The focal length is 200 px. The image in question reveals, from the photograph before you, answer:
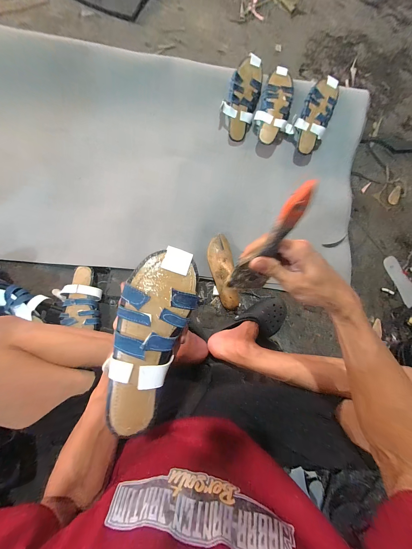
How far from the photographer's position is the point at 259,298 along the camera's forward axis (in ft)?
2.106

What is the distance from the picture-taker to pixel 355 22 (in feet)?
2.451

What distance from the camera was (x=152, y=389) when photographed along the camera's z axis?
0.251 meters

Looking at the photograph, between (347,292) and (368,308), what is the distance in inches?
22.65

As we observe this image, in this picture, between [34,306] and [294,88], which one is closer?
[34,306]

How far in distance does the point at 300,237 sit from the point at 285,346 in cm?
38.0

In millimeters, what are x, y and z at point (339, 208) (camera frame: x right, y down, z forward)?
(458, -228, 670)

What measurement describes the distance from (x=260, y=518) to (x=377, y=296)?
28.81 inches

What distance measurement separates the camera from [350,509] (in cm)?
55.1

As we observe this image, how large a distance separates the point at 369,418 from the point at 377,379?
0.226 feet

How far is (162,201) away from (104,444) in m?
0.645

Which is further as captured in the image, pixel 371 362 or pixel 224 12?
pixel 224 12

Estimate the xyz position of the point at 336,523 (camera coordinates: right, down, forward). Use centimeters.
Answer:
(37.1, 71.0, 55.8)

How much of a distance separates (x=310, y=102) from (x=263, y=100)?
147 mm

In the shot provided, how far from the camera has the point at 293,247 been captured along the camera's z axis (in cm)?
25.6

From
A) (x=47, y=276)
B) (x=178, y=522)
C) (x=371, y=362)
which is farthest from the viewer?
(x=47, y=276)

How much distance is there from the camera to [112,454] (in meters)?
0.324

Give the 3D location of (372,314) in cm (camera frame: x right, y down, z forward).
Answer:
(57.4, 13.7, 67.5)

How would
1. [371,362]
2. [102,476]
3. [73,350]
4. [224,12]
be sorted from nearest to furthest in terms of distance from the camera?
[371,362], [102,476], [73,350], [224,12]

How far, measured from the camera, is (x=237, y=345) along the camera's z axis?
1.657 ft

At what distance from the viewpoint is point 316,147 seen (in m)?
0.681

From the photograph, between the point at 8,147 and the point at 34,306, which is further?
the point at 8,147

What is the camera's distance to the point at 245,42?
0.720 meters
